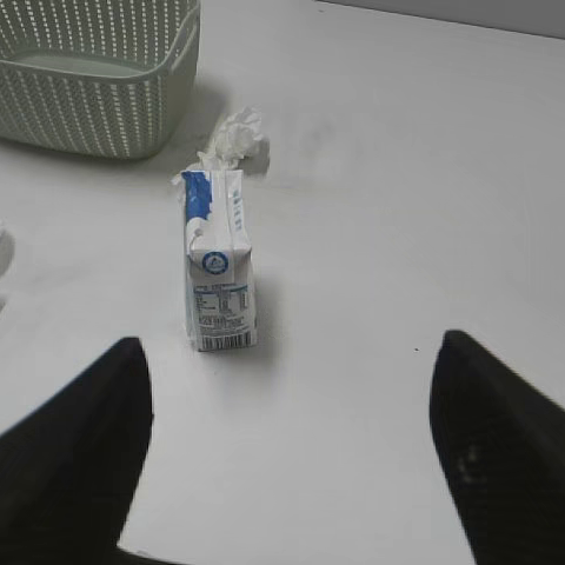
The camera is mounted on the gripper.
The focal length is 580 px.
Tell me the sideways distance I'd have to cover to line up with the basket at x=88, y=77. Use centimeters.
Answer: Left: 13.3 centimeters.
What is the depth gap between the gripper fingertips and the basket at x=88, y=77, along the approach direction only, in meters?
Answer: 0.309 meters.
